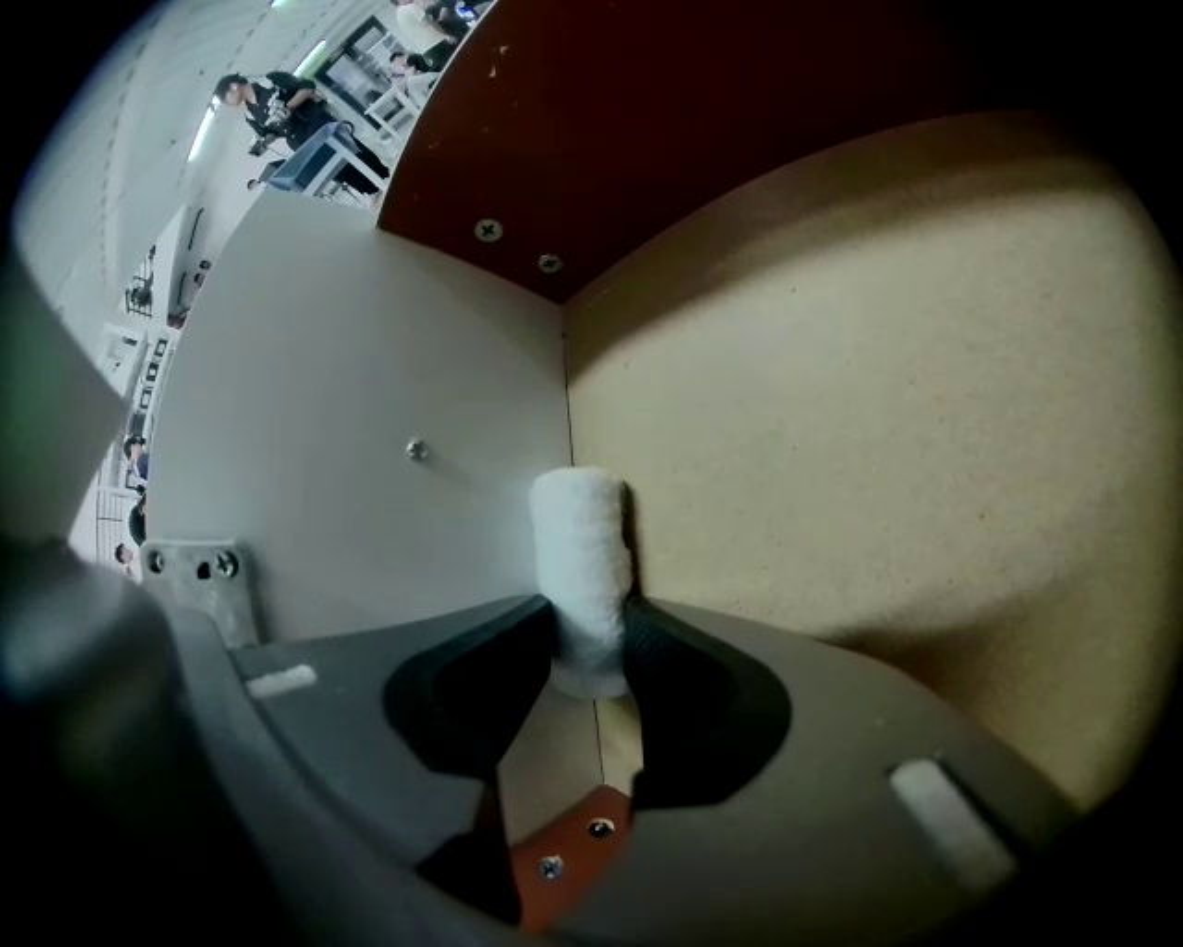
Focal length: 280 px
<question>Grasp planning: width of the white fuzzy roll in inches?</question>
<answer>About 1.4 inches, judging by the image.</answer>
